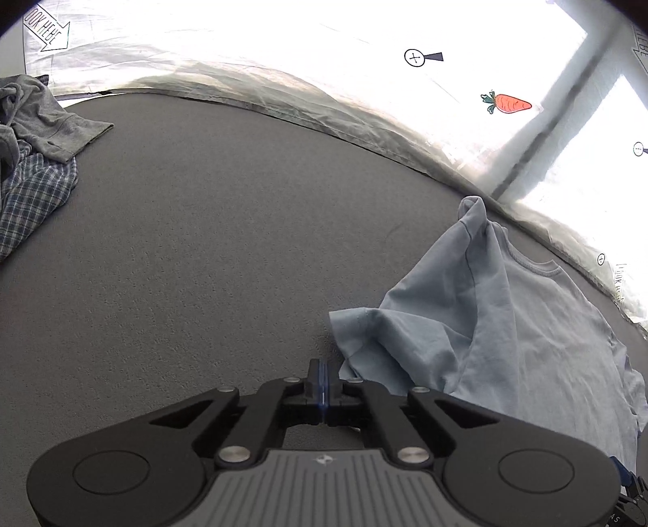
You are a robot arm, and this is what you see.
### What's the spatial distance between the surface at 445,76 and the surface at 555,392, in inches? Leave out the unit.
15.9

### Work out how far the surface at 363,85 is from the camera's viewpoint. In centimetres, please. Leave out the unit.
34.3

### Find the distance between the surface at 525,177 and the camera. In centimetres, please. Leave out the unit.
36.6

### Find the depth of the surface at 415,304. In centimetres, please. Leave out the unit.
22.8

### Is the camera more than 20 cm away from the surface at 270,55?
yes

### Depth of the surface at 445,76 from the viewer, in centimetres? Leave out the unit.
29.5

